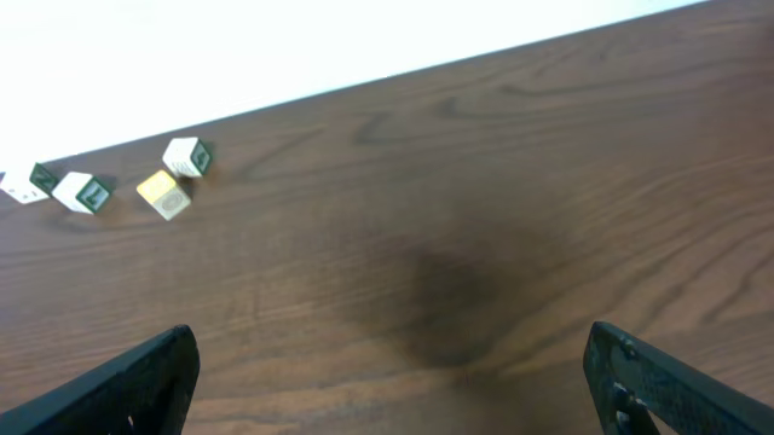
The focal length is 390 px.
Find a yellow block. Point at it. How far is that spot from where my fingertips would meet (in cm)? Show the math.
Where the fingertips would meet: at (382, 360), depth ≈ 9.5 cm
Yellow block: at (160, 183), depth ≈ 37.2 cm
Forward = object depth - fingertip depth = 37.2 - 9.5 = 27.7 cm
Right of the fingertips ≈ -21.2 cm
Down from the fingertips ≈ -6.6 cm
Total distance = √(forward² + right² + down²) = √(27.7² + (-21.2)² + (-6.6)²) = 35.5 cm
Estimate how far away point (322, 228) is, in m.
0.35
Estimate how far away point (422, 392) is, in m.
0.27
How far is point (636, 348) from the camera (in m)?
0.08
